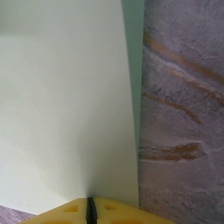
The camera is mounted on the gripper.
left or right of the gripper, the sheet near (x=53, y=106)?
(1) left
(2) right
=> (1) left
